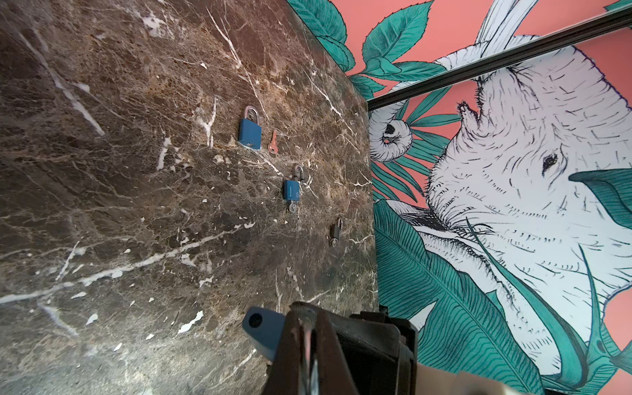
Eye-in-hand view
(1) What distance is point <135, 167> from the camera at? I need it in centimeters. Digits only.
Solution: 23.6
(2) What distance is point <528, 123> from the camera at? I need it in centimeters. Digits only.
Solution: 66.9
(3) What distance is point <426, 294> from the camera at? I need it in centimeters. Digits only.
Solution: 76.3
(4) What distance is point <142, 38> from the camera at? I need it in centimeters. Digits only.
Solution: 25.0
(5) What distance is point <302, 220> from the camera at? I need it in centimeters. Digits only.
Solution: 46.7
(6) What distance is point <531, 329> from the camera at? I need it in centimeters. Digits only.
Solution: 61.8
